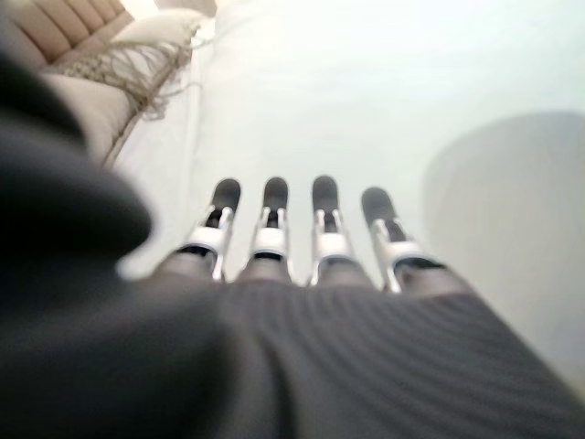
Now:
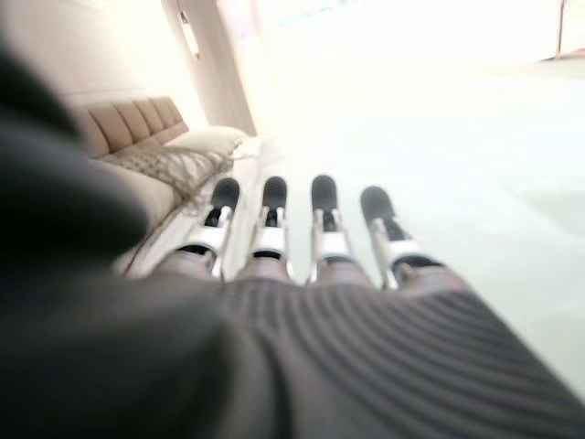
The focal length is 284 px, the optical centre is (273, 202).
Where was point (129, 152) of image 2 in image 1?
[68, 58]
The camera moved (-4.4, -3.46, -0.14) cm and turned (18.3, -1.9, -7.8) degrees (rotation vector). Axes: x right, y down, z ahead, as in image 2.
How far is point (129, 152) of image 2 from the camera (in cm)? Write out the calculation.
In image 1: (68, 58)
Lens distortion: too large to triangulate
Depth ≈ 132.4 cm
